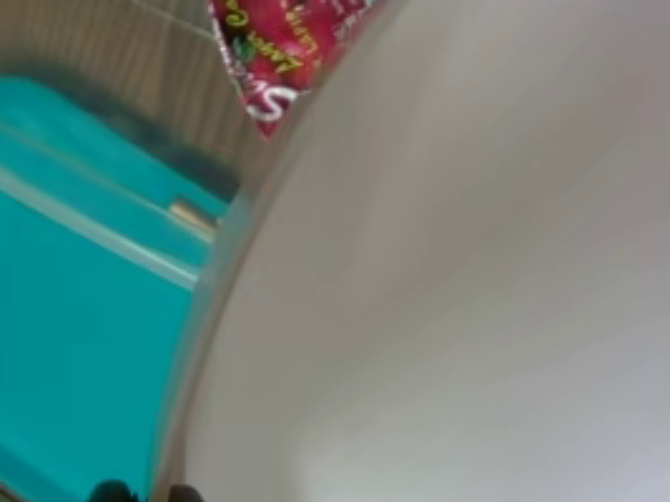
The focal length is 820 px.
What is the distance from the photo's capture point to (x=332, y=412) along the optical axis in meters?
0.114

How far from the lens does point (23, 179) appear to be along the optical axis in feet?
0.747

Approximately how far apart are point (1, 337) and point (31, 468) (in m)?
0.117

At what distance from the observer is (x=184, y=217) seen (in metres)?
0.333

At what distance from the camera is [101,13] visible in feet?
0.948

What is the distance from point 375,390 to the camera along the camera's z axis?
119mm

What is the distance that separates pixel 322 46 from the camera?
24.4 centimetres

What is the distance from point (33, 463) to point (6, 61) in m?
0.288

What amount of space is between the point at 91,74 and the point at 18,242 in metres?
0.113

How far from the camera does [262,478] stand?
4.19 inches

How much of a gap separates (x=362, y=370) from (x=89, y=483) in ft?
1.385

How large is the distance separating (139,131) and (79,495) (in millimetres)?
289

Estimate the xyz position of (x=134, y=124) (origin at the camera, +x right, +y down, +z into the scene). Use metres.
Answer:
(-0.079, -0.050, 0.315)

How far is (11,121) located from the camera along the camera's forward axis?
0.323m

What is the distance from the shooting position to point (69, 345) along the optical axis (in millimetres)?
412

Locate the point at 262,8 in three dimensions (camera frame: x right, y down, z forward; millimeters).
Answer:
(-22, -71, 238)

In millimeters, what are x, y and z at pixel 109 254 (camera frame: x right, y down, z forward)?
(-103, 2, 363)
